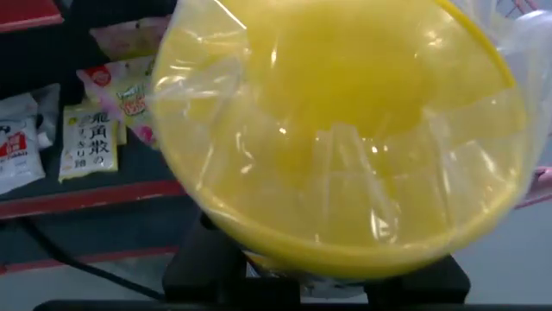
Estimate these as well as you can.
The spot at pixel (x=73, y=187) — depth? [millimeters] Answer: Approx. 603 millimeters
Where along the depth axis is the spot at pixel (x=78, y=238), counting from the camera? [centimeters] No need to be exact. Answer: Approx. 97 centimeters
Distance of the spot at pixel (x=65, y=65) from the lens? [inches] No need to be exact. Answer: Approx. 26 inches
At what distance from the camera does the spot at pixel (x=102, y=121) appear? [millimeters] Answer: Approx. 634 millimeters
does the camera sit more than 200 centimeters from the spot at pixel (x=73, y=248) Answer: No
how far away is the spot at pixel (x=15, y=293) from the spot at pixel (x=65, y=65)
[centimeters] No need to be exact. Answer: Approx. 90 centimeters
